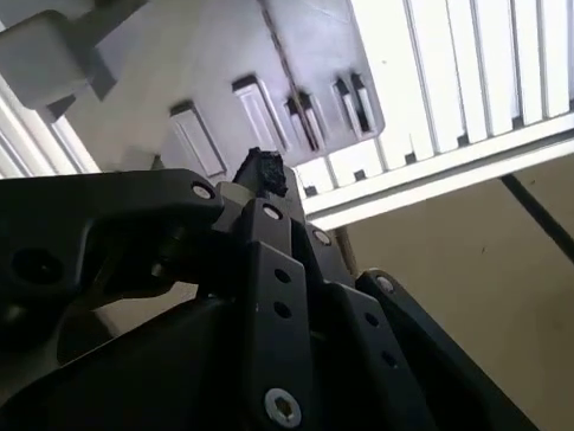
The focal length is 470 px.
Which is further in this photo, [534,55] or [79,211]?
[534,55]

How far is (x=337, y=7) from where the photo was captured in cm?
28.4

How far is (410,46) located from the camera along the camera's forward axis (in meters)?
0.311

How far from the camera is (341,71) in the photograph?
30.7 cm

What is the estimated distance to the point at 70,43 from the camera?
0.538 feet

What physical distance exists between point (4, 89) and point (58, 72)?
7.20 inches

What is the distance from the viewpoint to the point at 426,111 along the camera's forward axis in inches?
13.38

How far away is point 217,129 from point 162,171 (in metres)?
0.226

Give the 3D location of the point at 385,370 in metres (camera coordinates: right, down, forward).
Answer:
(0.016, 0.026, 0.080)

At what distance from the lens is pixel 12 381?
0.201 ft

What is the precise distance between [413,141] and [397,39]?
7.7cm

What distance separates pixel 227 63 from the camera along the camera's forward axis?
0.299 m

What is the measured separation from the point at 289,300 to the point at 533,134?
1.086 feet

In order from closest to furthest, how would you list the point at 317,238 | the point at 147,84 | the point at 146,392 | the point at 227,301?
the point at 146,392
the point at 227,301
the point at 317,238
the point at 147,84

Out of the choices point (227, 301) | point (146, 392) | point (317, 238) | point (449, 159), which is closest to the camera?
point (146, 392)

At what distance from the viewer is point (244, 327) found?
75 millimetres

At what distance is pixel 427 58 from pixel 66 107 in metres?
0.242

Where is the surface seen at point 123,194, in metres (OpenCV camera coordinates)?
(-0.033, -0.004, 0.091)

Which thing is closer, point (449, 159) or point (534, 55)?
point (534, 55)

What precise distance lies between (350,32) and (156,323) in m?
0.263

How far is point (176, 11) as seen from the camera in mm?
279

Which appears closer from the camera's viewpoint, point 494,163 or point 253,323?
point 253,323

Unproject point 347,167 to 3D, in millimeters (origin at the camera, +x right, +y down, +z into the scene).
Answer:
(45, -37, 359)
